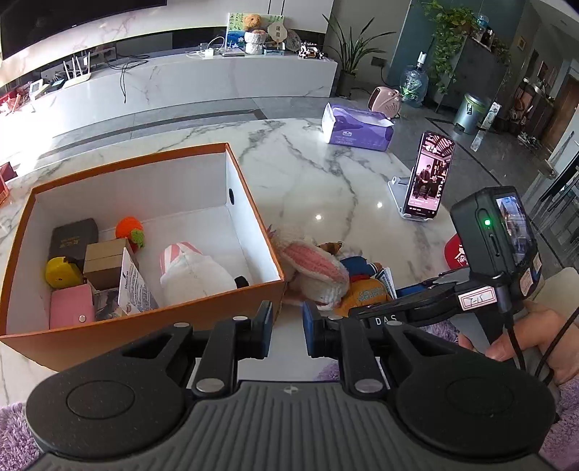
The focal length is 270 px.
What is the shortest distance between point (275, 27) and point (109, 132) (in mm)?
1172

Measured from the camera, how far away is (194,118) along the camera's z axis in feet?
4.13

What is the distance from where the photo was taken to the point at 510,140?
2551 mm

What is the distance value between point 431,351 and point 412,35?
2.55 meters

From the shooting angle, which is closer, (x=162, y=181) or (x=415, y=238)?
(x=162, y=181)

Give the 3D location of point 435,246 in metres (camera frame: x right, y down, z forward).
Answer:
(0.246, 0.006, 0.410)

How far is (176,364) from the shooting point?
2.74 inches

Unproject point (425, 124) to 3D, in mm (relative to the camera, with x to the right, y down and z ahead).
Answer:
(1094, -956, 1836)

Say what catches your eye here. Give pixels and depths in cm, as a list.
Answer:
- orange cardboard box [127, 161]: 27.1 cm
- rabbit [315, 268]: 25.4 cm
- white plush [195, 275]: 24.7 cm

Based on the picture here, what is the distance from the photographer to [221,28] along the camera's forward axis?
4.106ft

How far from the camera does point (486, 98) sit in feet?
6.95

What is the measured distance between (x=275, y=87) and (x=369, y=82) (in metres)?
0.97

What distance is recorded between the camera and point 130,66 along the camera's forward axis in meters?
1.07

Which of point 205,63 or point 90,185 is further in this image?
point 205,63

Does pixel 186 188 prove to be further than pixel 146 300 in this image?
Yes

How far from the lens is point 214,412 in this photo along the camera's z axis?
4.9 cm

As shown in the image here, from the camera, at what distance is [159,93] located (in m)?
1.23

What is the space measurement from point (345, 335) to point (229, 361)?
0.04m
